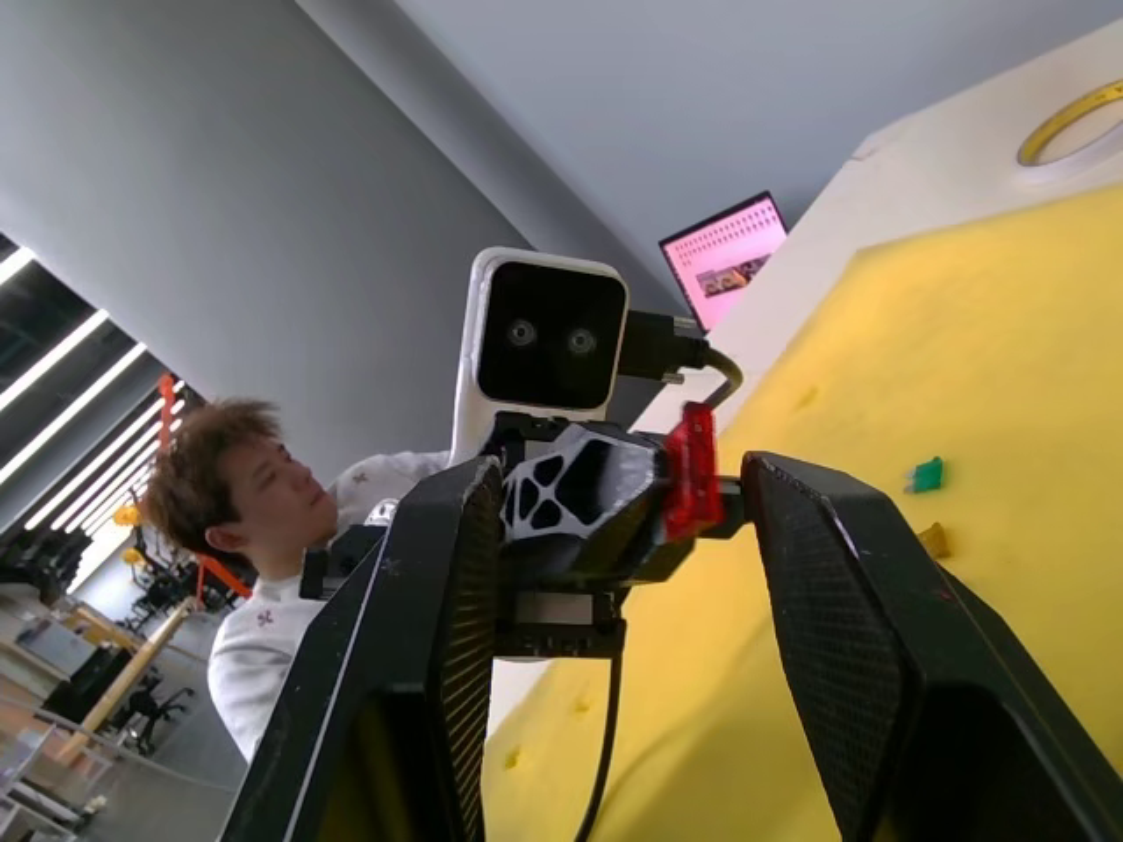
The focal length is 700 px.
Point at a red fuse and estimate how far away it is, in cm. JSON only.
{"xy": [688, 470], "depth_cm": 9.9}
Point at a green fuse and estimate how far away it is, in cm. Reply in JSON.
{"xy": [927, 472], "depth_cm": 35.0}
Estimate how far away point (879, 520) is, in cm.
7.4
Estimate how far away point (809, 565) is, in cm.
7.8
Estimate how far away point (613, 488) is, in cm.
10.9
